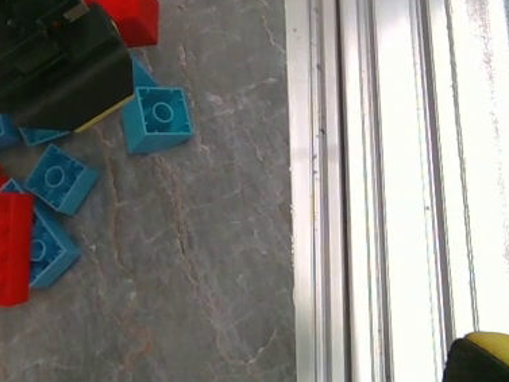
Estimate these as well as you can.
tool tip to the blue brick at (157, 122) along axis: 23 cm
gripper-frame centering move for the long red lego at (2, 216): left by 11 cm, down by 9 cm
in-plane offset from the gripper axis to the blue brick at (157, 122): left by 2 cm, down by 5 cm
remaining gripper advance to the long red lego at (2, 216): 19 cm
